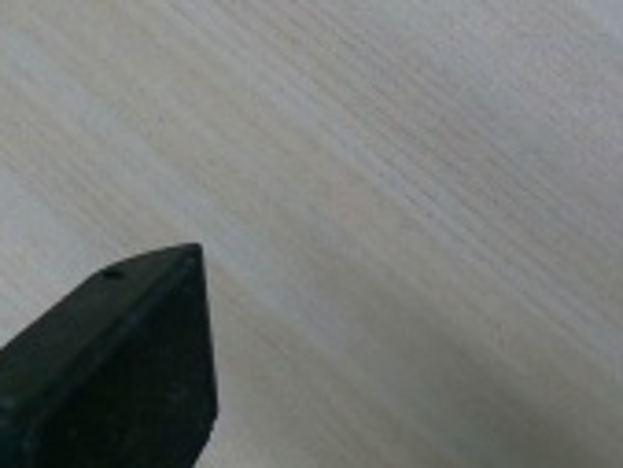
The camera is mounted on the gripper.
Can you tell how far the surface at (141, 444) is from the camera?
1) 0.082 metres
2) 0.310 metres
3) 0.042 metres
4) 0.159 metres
1) 0.082 metres
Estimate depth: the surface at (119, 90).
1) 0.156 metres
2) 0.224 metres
1) 0.156 metres
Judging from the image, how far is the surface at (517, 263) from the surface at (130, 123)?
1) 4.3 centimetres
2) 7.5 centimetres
2) 7.5 centimetres
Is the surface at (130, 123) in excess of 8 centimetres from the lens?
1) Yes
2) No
1) Yes
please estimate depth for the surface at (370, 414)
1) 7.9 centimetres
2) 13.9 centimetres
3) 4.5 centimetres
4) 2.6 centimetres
2) 13.9 centimetres
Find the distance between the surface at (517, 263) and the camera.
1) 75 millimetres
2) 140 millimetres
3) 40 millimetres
2) 140 millimetres
